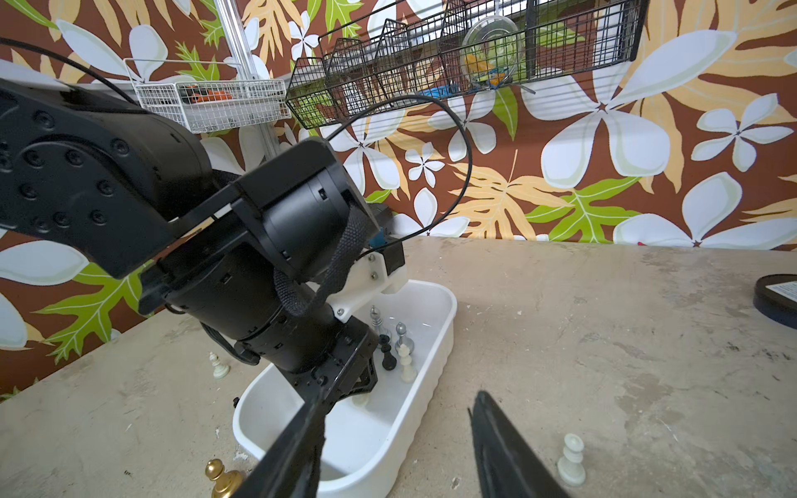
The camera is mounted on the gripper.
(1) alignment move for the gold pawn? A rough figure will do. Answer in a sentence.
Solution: To center the gold pawn on the tool axis, the gripper moves 16 centimetres to the left and 20 centimetres down.
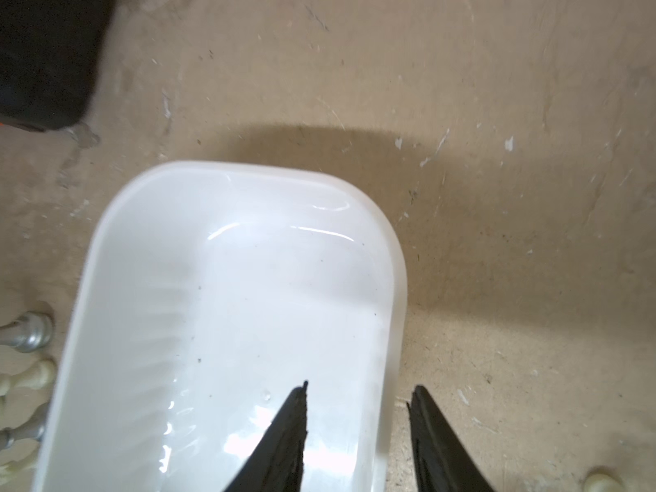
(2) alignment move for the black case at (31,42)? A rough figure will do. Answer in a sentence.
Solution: To center the black case on the tool axis, the gripper moves 23 centimetres to the left and 12 centimetres up.
